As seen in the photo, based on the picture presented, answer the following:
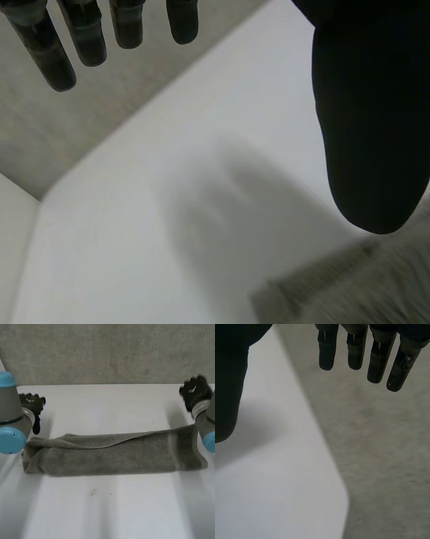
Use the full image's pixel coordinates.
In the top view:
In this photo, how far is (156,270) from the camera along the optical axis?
256mm

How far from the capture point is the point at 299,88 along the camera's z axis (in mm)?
318

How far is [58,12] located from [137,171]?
0.271 m

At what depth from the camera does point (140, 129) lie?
49.6cm

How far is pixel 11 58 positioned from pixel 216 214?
0.420 meters

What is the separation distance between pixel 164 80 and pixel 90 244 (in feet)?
1.041

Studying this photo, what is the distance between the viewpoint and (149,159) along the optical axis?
0.405 meters

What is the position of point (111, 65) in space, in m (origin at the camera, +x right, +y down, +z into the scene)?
(-0.167, -0.155, 0.525)

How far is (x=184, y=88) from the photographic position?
50.8cm

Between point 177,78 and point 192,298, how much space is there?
1.377 ft

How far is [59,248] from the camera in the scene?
0.387 meters

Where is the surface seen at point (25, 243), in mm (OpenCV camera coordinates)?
(-274, 117, 458)

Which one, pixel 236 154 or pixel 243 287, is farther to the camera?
pixel 236 154

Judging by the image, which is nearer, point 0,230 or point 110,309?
point 110,309

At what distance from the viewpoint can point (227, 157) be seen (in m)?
0.309

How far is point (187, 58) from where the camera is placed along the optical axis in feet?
1.833

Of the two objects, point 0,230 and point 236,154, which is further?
point 0,230
